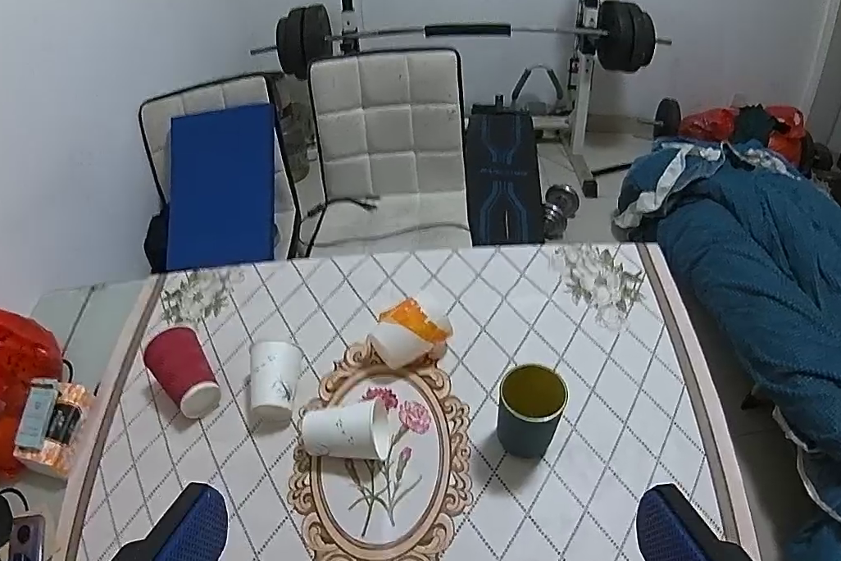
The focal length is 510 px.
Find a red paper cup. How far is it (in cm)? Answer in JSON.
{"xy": [180, 372], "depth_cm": 61.4}
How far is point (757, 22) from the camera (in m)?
1.80
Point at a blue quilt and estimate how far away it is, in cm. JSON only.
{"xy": [830, 361], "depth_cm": 98.7}
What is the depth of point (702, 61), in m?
2.04
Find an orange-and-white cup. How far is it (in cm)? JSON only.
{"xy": [411, 329], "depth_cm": 63.7}
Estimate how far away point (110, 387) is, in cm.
68.0
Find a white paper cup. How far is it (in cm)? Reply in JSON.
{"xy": [345, 431], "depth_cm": 55.6}
